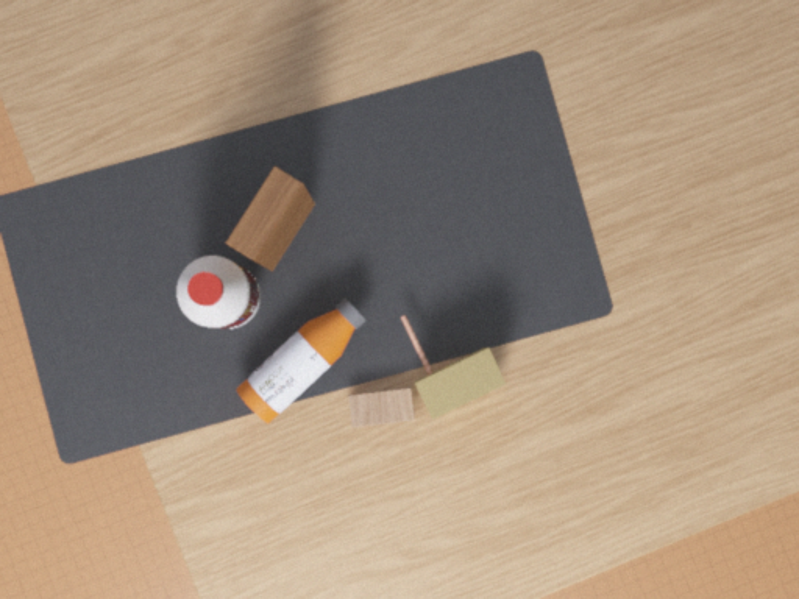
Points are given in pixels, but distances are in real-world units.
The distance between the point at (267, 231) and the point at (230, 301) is 0.078 meters.
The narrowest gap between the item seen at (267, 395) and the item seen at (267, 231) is 0.062 meters.
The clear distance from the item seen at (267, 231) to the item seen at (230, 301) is 0.011 meters.
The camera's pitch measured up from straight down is 2°.
